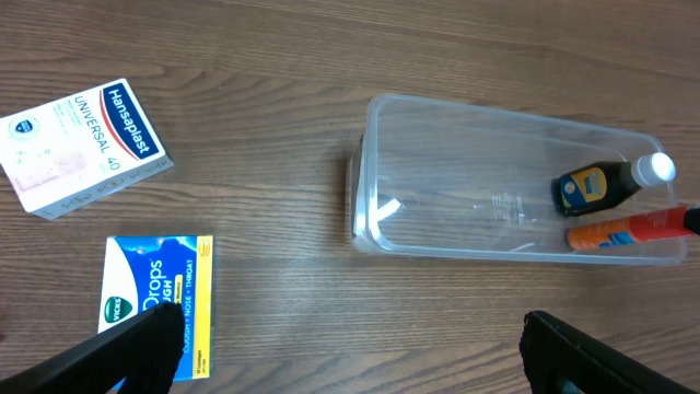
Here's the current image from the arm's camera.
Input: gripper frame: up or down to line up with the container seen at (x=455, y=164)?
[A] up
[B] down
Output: B
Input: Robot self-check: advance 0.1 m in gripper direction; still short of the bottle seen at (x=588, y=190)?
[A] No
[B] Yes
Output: B
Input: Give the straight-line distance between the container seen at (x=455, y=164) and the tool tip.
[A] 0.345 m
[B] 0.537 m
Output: A
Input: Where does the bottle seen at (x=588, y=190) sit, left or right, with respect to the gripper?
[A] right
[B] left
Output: A
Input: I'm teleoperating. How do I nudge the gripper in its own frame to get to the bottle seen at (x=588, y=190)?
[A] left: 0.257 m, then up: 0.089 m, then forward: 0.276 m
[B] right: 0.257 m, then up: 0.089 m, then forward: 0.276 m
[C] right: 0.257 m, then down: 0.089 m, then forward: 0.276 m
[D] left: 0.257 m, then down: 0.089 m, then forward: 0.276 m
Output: C
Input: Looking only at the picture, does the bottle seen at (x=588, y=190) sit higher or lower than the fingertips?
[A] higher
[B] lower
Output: A
